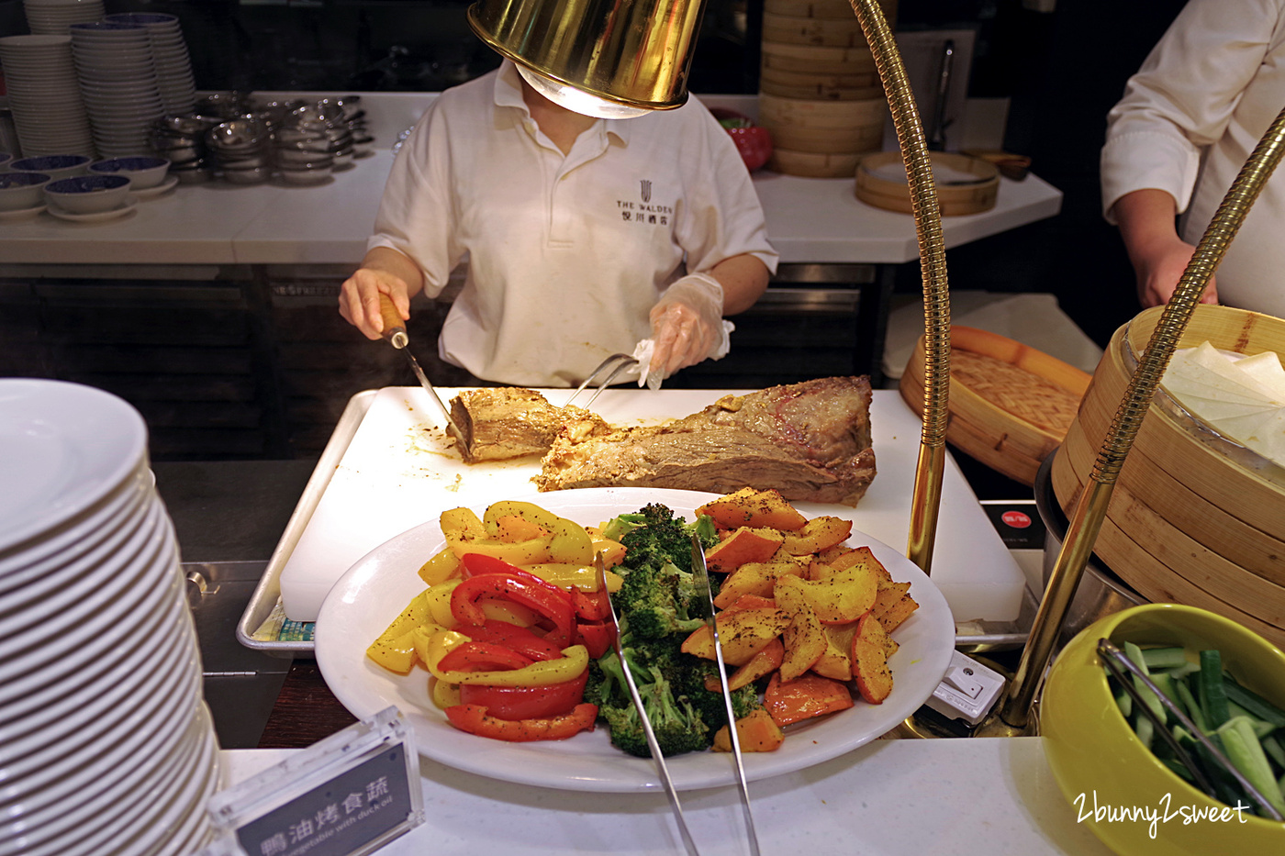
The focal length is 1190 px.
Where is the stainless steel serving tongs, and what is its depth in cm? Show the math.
Location: (642, 717)
Opposite edges: (594, 555), (691, 853)
Apparent size = sqrt((691 - 594)**2 + (853 - 555)**2) = 313 px
Real size ~ 19.0 cm
Distance from the camera = focal length * real size / apparent size = 1190 * 19.0 / 313 = 72.2 cm
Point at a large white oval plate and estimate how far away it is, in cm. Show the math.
Location: (593, 750)
Opposite edges: (320, 651), (937, 683)
Apparent size = sqrt((937 - 320)**2 + (683 - 651)**2) = 618 px
Real size ~ 42.3 cm
Distance from the camera = focal length * real size / apparent size = 1190 * 42.3 / 618 = 81.5 cm
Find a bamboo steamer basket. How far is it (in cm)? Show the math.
Location: (1001, 400)
Opposite edges: (910, 356), (1066, 431)
Apparent size = sqrt((1066 - 910)**2 + (431 - 356)**2) = 173 px
Real size ~ 19.7 cm
Distance from the camera = focal length * real size / apparent size = 1190 * 19.7 / 173 = 135.5 cm
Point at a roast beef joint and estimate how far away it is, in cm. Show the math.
Location: (694, 442)
Opposite edges: (466, 439), (871, 450)
Apparent size = sqrt((871 - 466)**2 + (450 - 439)**2) = 405 px
Real size ~ 42.6 cm
Distance from the camera = focal length * real size / apparent size = 1190 * 42.6 / 405 = 125.2 cm
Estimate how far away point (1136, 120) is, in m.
1.61
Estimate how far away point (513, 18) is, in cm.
77.7
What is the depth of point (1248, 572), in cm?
83.4
